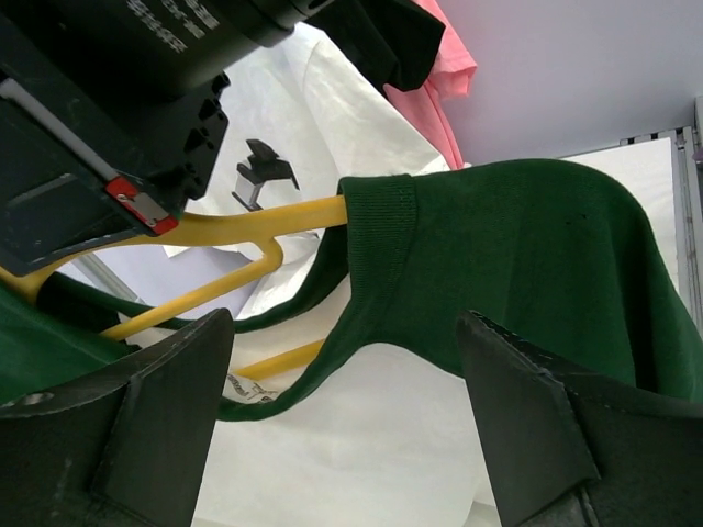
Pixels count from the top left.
1. To drag the white cloth at (299, 98) across to the t-shirt at (540, 246), does it go up or down in the image?
A: up
B: down
B
2. Horizontally, is the white cloth at (299, 98) to the left or right of the gripper in the frame?
A: right
B: left
B
3. Hey, can you tell whether the gripper is left or right of the t-shirt at (540, 246) in this picture?
A: left
B: right
A
4. The t-shirt at (540, 246) doesn't move, so does the white cloth at (299, 98) have to travel farther from the camera or closer to the camera to get to it?
A: farther
B: closer
B
